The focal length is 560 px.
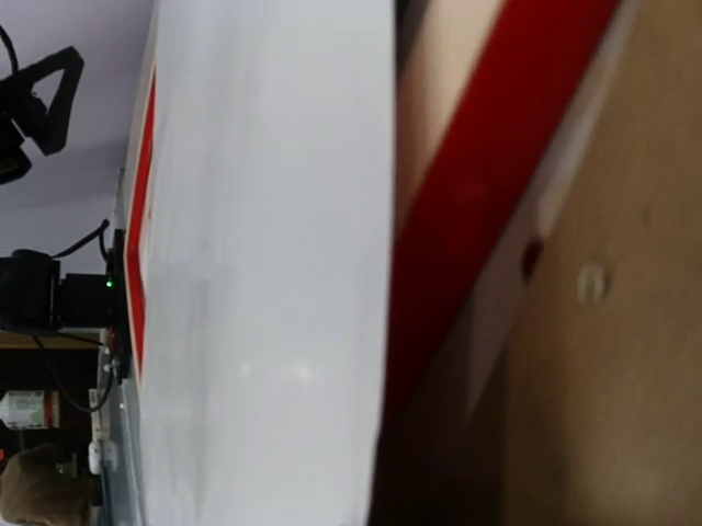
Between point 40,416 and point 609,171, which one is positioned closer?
point 609,171

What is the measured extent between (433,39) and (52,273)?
598mm

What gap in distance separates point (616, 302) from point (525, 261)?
0.021 meters

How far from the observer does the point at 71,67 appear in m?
0.344

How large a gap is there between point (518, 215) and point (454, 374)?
0.032 m

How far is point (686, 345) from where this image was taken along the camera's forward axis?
0.193 ft

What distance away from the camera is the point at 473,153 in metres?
0.080

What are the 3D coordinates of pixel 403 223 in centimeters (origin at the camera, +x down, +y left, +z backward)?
(-0.6, -0.9, -8.5)

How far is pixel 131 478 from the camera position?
19.76 inches

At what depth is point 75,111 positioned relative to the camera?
2.192 feet

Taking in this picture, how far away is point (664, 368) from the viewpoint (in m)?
0.061

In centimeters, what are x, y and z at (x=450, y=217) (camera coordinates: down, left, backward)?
(-0.7, -1.6, -8.7)

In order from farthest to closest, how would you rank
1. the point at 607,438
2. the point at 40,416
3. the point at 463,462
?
the point at 40,416, the point at 463,462, the point at 607,438

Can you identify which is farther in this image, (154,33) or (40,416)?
(40,416)

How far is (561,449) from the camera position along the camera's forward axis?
0.241 feet

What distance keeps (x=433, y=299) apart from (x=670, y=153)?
4.7 cm

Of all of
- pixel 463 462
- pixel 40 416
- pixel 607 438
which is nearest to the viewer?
pixel 607 438

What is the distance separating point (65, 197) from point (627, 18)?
81.2 centimetres

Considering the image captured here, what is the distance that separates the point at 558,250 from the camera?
0.250 ft

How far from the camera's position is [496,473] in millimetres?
84

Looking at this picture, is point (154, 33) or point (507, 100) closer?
point (507, 100)

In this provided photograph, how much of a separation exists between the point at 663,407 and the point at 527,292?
2.6 centimetres

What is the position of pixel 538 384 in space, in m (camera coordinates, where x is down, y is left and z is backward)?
(0.018, -0.028, -0.078)
